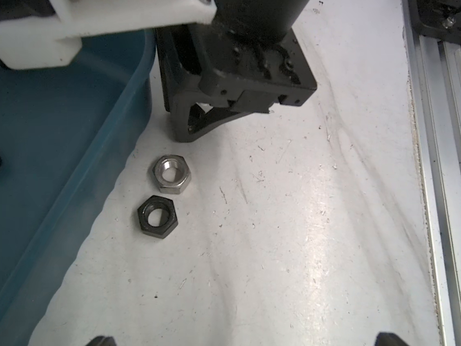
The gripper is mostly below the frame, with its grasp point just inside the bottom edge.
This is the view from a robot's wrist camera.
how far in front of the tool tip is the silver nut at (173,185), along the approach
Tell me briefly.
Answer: Estimated 107 mm.
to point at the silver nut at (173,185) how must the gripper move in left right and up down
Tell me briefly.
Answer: Move the gripper 41 mm left and 4 mm up.
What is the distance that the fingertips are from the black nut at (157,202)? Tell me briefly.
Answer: Distance is 108 mm.
